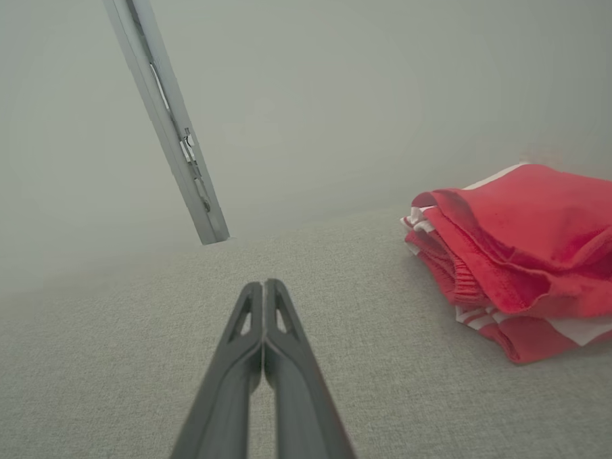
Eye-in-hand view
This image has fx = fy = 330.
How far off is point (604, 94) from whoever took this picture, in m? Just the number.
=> 0.679
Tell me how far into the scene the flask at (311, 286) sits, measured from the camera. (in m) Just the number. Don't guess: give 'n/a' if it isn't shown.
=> n/a
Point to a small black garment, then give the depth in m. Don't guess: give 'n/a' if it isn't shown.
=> n/a
